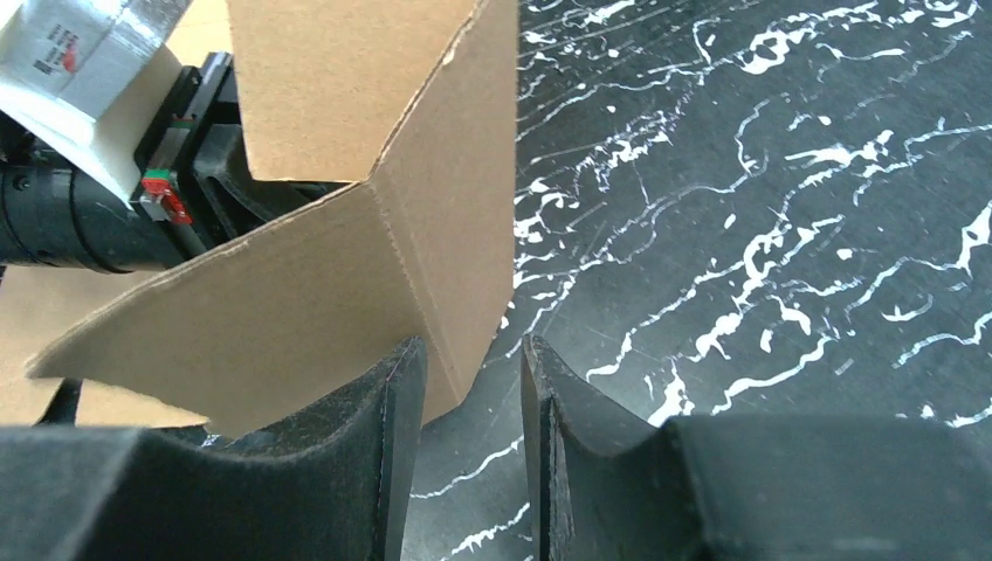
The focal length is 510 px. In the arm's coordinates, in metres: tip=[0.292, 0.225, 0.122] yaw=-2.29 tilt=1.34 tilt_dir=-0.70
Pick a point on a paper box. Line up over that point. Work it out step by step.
Paper box: at (328, 281)
Spot straight below the gripper: (501, 421)
Gap right in the image: about -0.026 m
Gap up in the image: about 0.001 m
Image right, in the arm's axes = (cos(yaw), sin(yaw)) = (cos(-2.29), sin(-2.29)) = (-0.659, -0.752)
Image up, in the arm's axes = (-sin(yaw), cos(yaw)) = (0.752, -0.659)
Move = gap right * image right + gap up * image up = -0.026 * (-0.659, -0.752) + 0.001 * (0.752, -0.659) = (0.018, 0.019) m
New position = tip + move = (0.292, 0.225) + (0.018, 0.019) = (0.310, 0.244) m
Length of the move = sqrt(0.018^2 + 0.019^2) = 0.026 m
Lined up before the move (within 0.02 m)? 0.026 >= 0.02, so no
